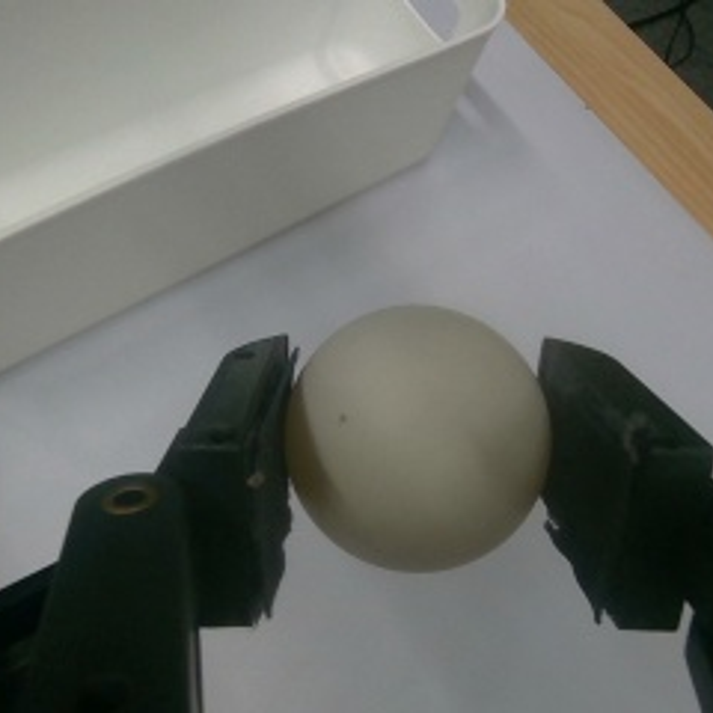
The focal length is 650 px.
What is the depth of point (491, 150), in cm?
35.5
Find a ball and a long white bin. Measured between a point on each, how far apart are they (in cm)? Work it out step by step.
Ball: at (453, 476), depth ≈ 7.9 cm
Long white bin: at (37, 152), depth ≈ 29.9 cm
Gap across the image ≈ 19.2 cm
Depth gap = 29.9 - 7.9 = 22.0 cm
Straight-line distance = sqrt(gap across the image^2 + depth gap^2) = sqrt(19.2^2 + 22.0^2) = 29.2 cm
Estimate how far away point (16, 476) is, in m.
0.26
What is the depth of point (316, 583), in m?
0.26
